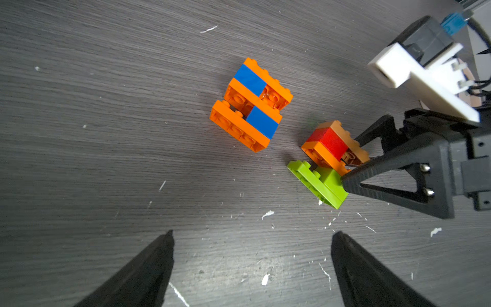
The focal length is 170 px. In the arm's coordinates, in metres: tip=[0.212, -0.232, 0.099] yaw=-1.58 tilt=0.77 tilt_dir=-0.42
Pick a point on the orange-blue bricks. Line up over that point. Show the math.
Orange-blue bricks: pixel (249, 103)
Going straight down, the gripper lands at: (218, 220)
Gap right in the image ≈ 0.023 m
Gap up in the image ≈ 0.109 m
Image right, in the arm's axes = (cos(yaw), sin(yaw)) = (cos(-1.58), sin(-1.58)) = (-0.009, -1.000)
Image up, in the arm's axes = (-sin(yaw), cos(yaw)) = (1.000, -0.009)
Move = gap right × image right + gap up × image up = 0.023 × (-0.009, -1.000) + 0.109 × (1.000, -0.009) = (0.109, -0.024) m
Goal = tip + move = (0.212, -0.232) + (0.109, -0.024) = (0.321, -0.256) m
Distance to move = √(0.109² + (-0.024)²) = 0.112 m
Lined up before moving (within 0.02 m)? 0.112 ≥ 0.02, so no
